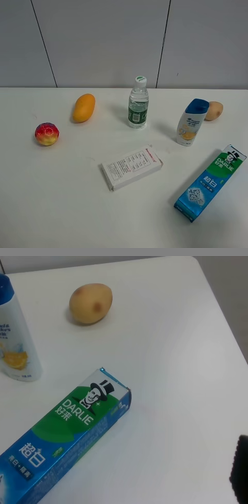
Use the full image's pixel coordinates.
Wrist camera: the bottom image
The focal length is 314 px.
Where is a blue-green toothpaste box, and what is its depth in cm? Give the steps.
Position in the image: (57, 446)
Edges: (33, 426), (70, 468)
Apparent span = √((70 − 33)² + (468 − 426)²) = 56 px
Physical span ≈ 6.9 cm
Depth = focal length × physical span / apparent span = 314 × 6.9 / 56 = 38.7 cm
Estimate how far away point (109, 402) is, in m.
0.40
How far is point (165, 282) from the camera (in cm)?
60.6
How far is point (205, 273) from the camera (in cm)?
70.4
